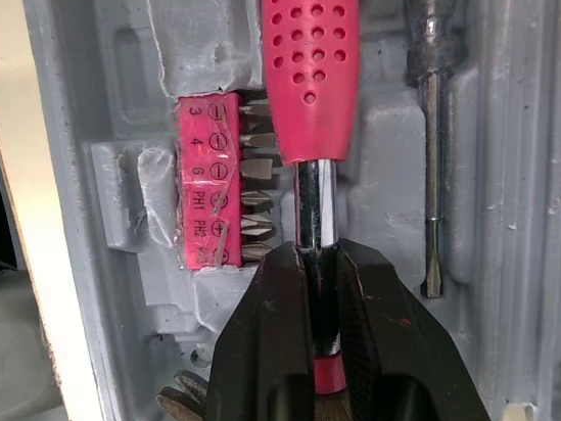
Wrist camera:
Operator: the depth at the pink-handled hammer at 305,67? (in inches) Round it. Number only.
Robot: 4
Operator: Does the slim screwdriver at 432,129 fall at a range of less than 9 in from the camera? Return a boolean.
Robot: true
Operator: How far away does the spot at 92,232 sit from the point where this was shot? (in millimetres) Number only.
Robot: 115
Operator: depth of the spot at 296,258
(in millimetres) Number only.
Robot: 89
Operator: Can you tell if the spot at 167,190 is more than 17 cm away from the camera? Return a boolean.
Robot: false
